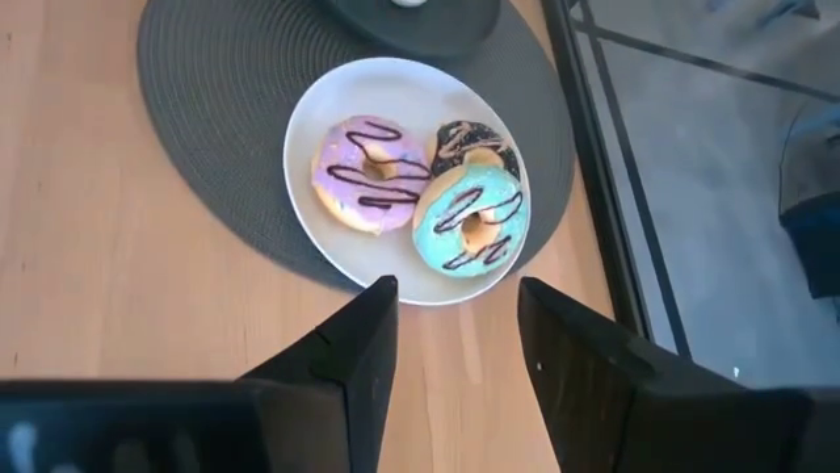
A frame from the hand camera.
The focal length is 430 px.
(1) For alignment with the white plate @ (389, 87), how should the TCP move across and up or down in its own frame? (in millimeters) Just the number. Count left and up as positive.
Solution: (39, 47)
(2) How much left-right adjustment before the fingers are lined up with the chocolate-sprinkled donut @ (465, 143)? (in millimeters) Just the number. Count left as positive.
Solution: -22
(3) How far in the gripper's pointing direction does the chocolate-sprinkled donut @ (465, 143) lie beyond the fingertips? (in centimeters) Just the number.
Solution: 24.1
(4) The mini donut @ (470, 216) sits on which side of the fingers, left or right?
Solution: right
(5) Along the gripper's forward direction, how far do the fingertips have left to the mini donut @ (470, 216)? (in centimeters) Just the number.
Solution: 18.0
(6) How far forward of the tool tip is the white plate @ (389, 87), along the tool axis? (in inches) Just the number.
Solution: 10.5
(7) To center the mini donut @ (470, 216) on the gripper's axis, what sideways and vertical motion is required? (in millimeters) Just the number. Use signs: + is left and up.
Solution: (-21, -33)
